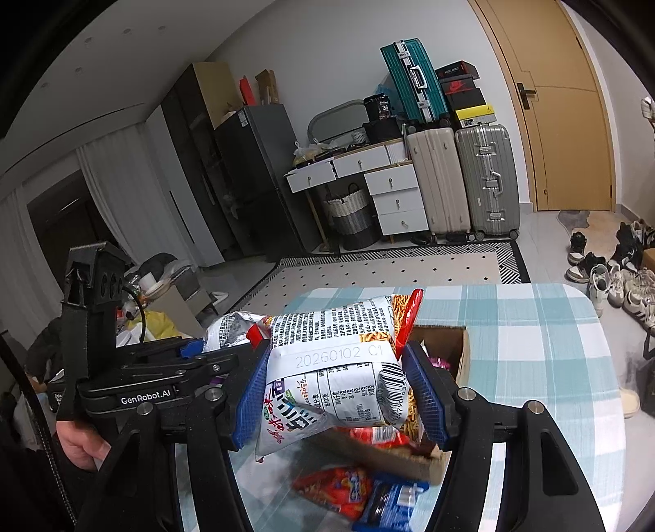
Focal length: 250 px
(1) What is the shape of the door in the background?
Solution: A tall rectangle.
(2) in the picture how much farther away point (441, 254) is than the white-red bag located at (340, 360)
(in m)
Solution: 1.39 metres.
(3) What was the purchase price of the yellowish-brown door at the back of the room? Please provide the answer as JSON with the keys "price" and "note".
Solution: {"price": null, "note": "The price of the door cannot be determined from the photo."}
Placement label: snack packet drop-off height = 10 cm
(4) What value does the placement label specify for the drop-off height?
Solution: 10 cm.
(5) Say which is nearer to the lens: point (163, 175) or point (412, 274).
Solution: Point (412, 274).
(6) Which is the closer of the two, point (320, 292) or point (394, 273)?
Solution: Point (320, 292).
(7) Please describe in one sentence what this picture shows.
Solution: A gripper holds a printed snack packet above a checked tablecloth, in a room with suitcases, a white desk, shoes and a door in the background.
